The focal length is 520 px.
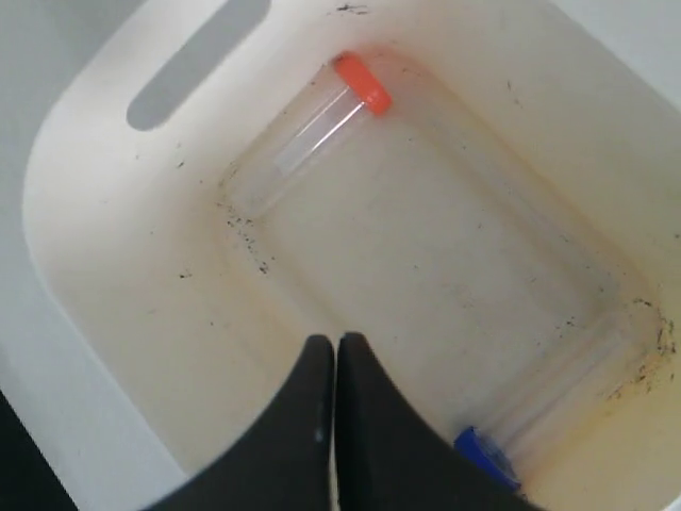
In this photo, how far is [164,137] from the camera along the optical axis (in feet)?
0.77

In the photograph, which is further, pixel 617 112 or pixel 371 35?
pixel 371 35

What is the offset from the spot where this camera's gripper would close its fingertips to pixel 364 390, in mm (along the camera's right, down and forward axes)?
(5, -5, -30)

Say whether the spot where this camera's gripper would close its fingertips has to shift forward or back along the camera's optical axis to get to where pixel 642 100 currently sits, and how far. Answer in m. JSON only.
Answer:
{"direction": "forward", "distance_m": 0.031}

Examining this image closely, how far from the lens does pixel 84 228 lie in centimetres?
21.0

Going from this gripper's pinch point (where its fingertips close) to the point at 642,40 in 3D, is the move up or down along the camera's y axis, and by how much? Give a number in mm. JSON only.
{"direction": "up", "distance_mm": 84}

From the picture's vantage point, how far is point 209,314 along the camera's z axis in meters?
0.25

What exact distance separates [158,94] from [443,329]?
0.18 metres

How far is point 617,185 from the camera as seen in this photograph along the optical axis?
0.21m

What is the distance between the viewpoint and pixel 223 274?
0.937ft

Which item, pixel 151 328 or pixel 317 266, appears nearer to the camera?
pixel 151 328

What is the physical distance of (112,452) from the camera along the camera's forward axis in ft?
1.03

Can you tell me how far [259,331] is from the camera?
0.27m

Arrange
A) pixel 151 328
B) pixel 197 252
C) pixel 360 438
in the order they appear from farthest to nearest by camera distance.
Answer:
pixel 197 252 → pixel 151 328 → pixel 360 438

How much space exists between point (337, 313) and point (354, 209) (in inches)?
2.32

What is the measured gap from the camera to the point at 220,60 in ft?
0.73

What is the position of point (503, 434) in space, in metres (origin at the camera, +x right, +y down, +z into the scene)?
(0.084, 0.103, 0.269)

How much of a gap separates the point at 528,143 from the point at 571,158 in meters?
0.03

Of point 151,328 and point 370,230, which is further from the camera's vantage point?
point 370,230

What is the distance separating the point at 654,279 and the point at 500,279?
0.231ft

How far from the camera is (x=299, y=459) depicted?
7.0 cm

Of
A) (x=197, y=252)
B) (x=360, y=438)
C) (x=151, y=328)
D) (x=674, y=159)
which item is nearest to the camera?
(x=360, y=438)

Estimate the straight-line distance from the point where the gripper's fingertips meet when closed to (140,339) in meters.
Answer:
0.12

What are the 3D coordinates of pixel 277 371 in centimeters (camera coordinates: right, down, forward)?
(-3.1, 6.9, 26.3)

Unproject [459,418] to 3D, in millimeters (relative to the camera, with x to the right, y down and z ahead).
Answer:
(63, 97, 275)

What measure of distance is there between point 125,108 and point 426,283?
169mm
